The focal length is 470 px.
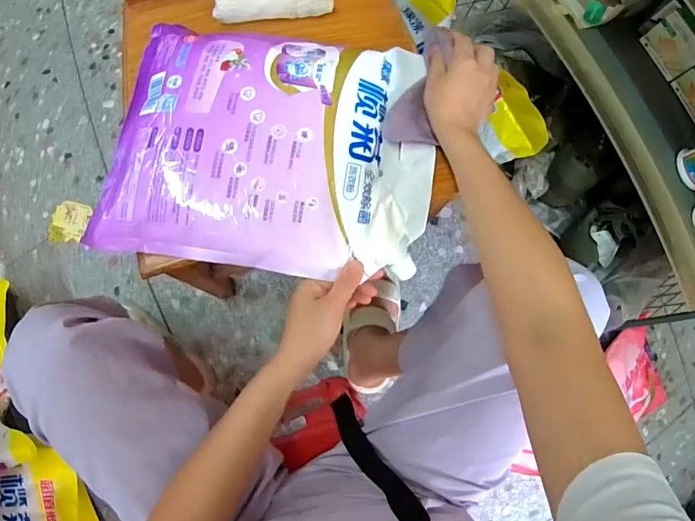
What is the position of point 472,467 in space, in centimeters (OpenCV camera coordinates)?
(14.3, 23.6, 48.3)

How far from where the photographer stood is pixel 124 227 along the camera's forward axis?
42.4cm

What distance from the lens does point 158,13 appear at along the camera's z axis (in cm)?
49.3

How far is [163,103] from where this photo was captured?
1.420ft

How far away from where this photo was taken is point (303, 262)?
460 mm

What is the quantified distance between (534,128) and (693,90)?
27.7cm

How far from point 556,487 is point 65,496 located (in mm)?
704

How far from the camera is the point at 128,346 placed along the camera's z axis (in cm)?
42.5

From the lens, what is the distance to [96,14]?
92.8 cm

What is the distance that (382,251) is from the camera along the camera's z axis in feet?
1.550

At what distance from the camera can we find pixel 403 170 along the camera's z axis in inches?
19.02

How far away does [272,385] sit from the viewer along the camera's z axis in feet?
1.384

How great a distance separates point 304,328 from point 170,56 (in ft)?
1.068

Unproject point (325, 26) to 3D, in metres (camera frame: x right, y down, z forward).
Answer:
(-0.029, -0.280, 0.507)

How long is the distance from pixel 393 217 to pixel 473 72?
0.182 metres

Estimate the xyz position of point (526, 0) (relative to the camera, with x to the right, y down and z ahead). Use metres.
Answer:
(0.244, -0.371, 0.547)

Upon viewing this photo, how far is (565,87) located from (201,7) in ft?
1.957
